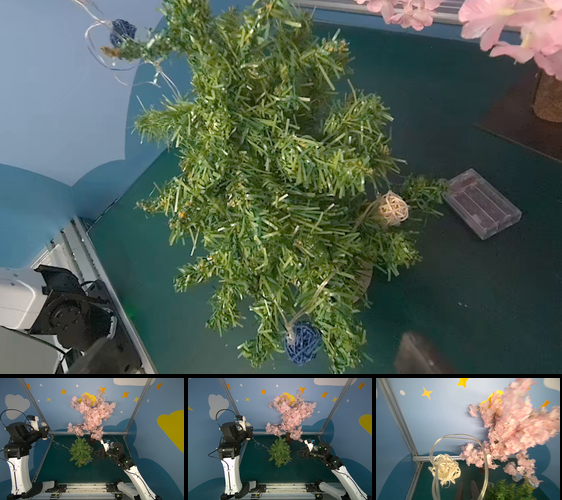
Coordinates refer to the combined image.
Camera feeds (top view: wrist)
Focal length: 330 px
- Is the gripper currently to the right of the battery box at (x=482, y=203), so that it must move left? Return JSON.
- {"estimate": false}
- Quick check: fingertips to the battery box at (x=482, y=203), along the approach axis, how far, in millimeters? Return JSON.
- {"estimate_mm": 305}
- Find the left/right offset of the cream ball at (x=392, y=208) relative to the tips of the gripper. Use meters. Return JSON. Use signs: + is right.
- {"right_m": 0.126}
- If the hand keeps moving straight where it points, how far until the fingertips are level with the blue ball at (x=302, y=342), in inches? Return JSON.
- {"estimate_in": 5.4}
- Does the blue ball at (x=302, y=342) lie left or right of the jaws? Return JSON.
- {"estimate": "right"}
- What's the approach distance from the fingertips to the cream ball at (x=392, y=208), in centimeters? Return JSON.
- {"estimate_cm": 19.4}
